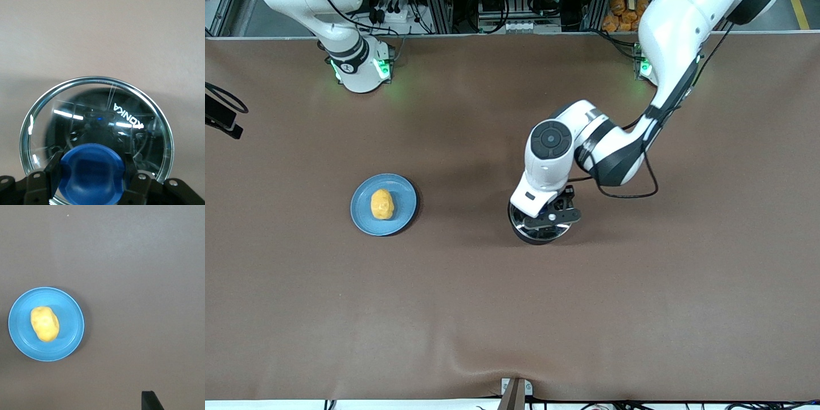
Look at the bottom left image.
- the yellow-orange potato @ (x=45, y=324) length estimate: 3.5 in
- the yellow-orange potato @ (x=45, y=324) measured width: 2.5 in
